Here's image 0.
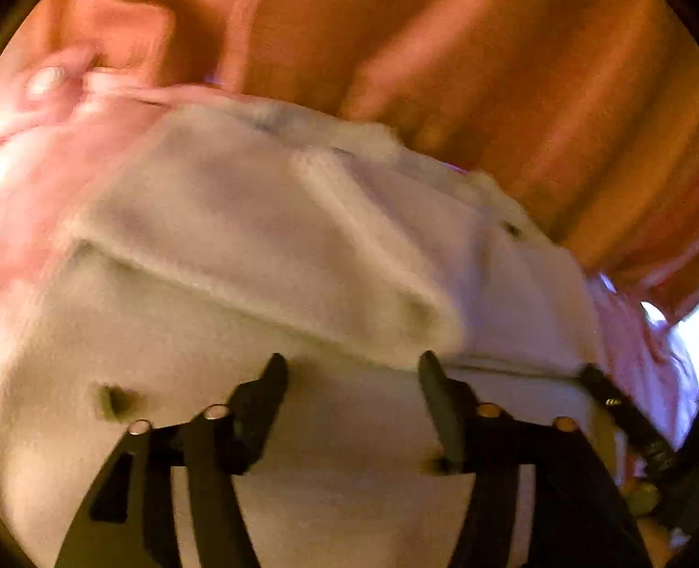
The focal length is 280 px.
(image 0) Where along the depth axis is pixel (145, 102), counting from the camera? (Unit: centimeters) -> 22.3 centimeters.
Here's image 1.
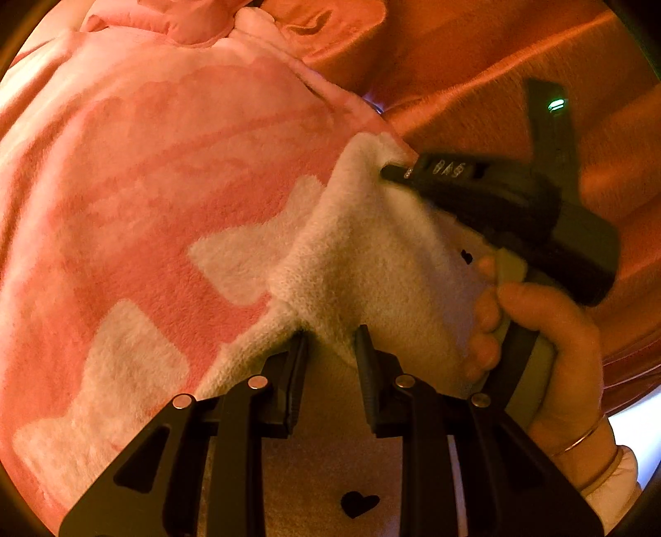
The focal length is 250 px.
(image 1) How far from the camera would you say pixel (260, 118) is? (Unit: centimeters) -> 16.1 centimeters.
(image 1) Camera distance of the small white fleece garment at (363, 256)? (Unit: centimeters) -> 13.4 centimeters.
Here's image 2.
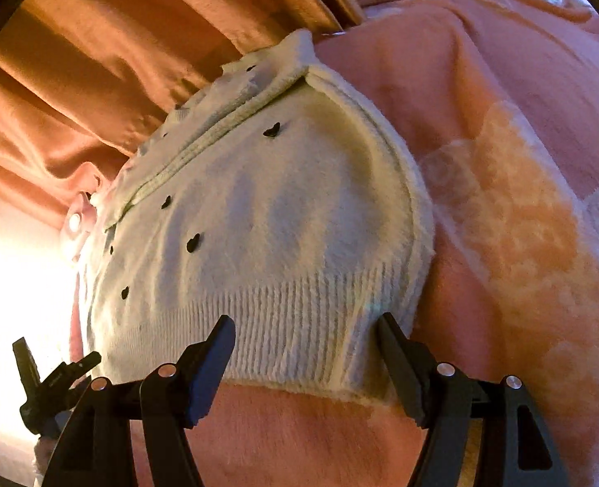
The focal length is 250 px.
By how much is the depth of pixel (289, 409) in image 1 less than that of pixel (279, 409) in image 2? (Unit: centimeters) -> 6.1 centimeters.
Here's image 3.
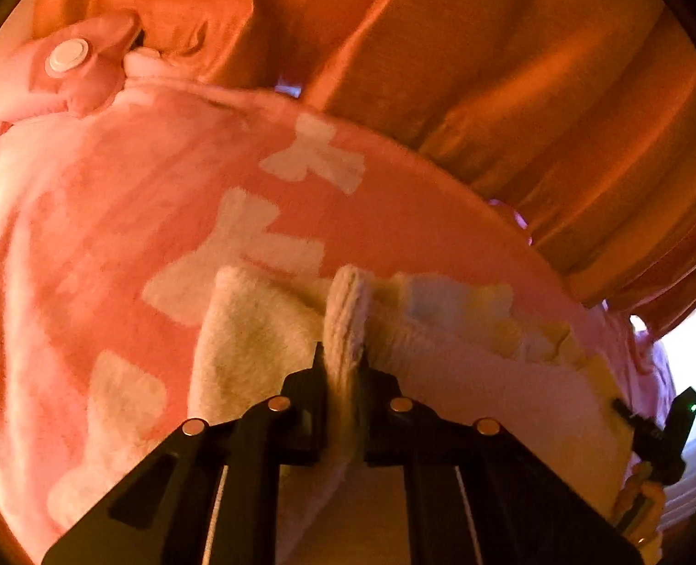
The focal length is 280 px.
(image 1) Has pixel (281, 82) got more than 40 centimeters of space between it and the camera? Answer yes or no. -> No.
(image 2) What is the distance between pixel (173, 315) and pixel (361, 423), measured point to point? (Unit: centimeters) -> 17.0 centimeters.
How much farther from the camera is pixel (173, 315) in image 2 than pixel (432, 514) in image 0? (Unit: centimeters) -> 9.4 centimeters.
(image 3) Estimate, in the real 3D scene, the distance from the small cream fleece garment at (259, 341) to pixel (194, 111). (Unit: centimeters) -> 22.1 centimeters.
